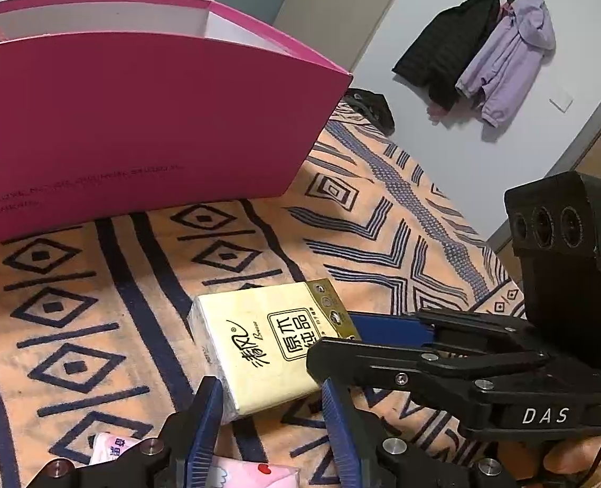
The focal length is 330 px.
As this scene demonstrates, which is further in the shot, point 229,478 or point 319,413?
point 319,413

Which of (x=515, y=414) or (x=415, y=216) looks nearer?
(x=515, y=414)

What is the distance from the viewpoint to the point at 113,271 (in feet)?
0.465

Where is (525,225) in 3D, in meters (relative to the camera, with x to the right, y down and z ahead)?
(0.124, -0.016, 0.148)

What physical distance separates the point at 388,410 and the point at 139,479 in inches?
5.63

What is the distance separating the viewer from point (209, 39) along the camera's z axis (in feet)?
0.394

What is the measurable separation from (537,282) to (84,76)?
237 mm

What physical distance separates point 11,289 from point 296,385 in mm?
141

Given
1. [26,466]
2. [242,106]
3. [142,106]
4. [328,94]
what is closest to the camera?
[26,466]

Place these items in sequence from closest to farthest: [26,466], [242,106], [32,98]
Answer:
[26,466] → [32,98] → [242,106]

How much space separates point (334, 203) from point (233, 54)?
160mm

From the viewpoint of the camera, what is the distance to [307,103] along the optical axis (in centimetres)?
18.5

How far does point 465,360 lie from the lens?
10.5cm

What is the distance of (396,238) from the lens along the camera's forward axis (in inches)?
11.46

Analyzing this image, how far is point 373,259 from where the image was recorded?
24.5 cm

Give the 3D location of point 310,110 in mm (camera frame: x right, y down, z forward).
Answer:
(7, -84, 191)

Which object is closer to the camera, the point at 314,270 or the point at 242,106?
the point at 242,106

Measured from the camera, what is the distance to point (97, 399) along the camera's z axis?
9.9 cm

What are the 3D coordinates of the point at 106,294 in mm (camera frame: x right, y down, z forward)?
(-91, 21, 132)

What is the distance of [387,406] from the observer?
16.1 centimetres

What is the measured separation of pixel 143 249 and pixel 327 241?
12.9 cm

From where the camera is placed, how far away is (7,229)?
0.117 meters

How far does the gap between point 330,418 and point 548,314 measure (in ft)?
0.442
